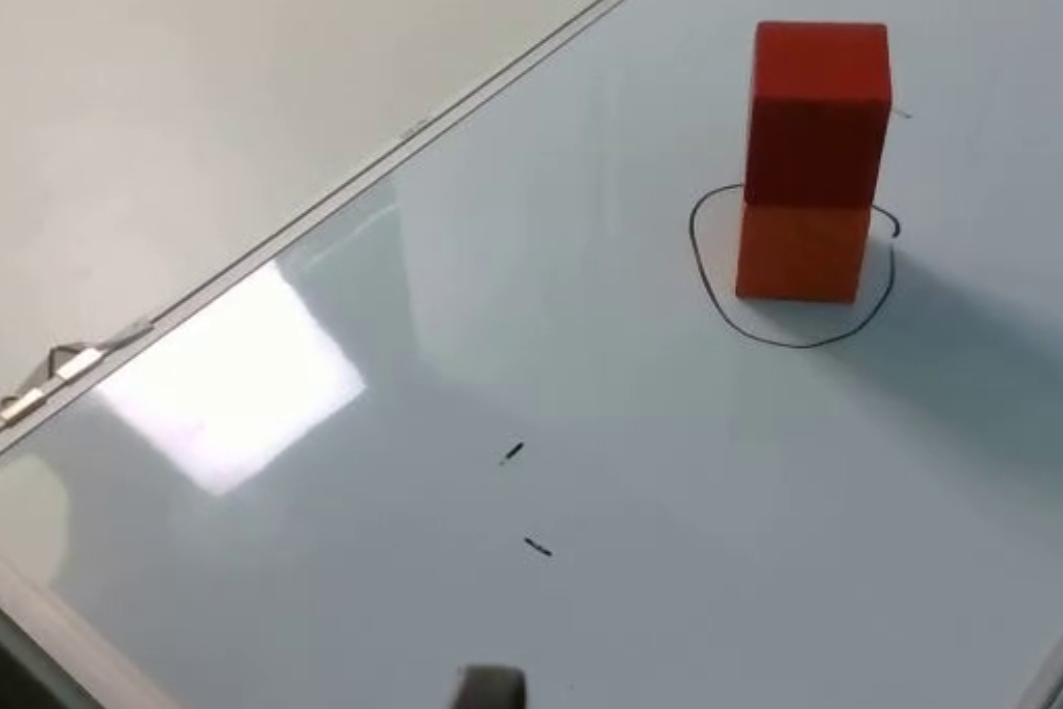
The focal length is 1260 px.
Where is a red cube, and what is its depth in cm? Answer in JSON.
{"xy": [819, 112], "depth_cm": 46.1}
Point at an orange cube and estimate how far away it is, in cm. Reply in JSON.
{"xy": [802, 249], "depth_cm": 50.8}
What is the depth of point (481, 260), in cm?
57.1
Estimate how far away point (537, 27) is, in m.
0.703
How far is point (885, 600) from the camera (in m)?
0.438
